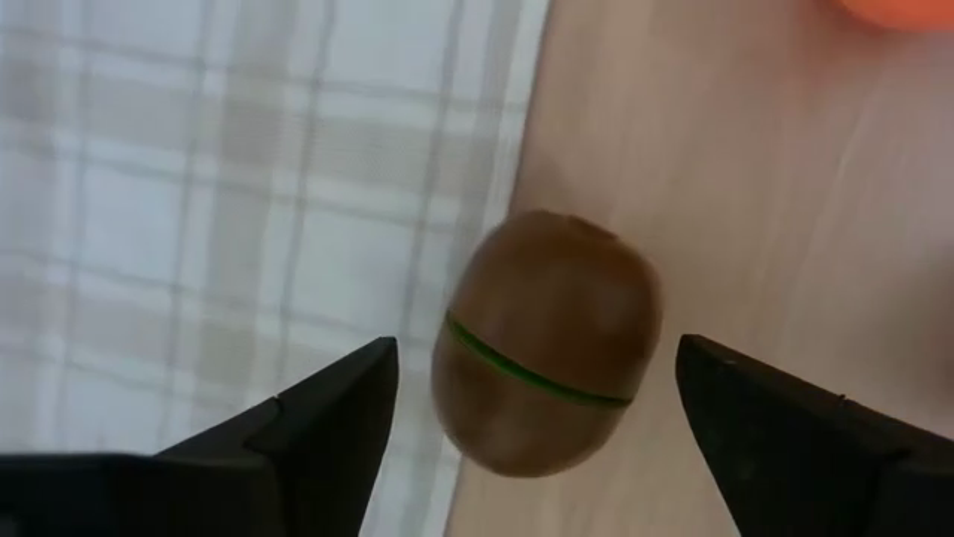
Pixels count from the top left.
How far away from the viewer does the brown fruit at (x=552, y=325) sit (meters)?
0.096 m
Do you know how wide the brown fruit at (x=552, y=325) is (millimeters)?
44 mm
